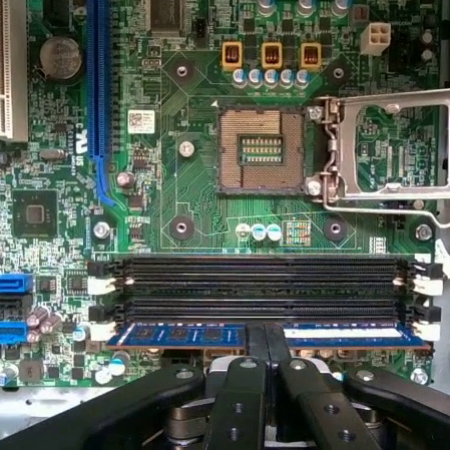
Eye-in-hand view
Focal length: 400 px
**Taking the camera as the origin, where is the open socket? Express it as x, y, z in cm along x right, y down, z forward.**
(1.2, -3.1, 19.1)

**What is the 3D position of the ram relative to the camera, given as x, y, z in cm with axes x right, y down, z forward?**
(-2.3, 5.4, 17.6)

